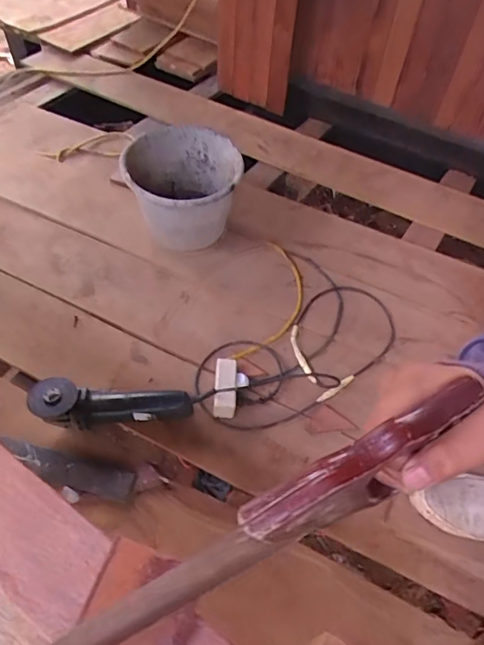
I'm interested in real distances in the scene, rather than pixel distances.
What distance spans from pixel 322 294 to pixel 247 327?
0.191 meters

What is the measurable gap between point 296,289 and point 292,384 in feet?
0.848

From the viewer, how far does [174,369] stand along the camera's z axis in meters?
1.010

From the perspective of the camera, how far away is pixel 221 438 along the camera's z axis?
0.891 meters

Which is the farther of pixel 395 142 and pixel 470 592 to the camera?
pixel 395 142

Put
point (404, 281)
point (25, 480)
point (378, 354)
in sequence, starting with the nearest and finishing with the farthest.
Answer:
point (25, 480)
point (378, 354)
point (404, 281)

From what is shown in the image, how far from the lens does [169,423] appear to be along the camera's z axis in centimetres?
89.8

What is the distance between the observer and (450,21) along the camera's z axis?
1091 millimetres

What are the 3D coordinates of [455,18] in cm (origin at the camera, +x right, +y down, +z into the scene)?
(48.1, -68.6, 108.6)

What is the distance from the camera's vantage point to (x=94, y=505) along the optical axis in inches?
31.55

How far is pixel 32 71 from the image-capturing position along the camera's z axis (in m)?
1.756

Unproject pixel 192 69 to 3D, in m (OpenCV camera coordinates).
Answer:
(-0.163, -0.837, 1.589)

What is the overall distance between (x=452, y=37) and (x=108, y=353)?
1068 millimetres

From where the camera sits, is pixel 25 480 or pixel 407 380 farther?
pixel 25 480

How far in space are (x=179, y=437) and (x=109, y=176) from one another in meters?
0.761

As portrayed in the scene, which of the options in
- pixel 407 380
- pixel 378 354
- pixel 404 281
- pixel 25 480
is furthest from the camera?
pixel 404 281

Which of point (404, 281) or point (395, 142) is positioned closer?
point (404, 281)

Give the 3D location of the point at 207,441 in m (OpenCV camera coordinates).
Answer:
(-0.063, 0.219, 0.886)

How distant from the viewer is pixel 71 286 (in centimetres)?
111.3

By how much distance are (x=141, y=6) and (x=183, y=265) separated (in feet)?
3.163

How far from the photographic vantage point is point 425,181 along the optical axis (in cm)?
133.6

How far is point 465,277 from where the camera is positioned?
1150 millimetres

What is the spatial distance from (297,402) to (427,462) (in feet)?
2.238
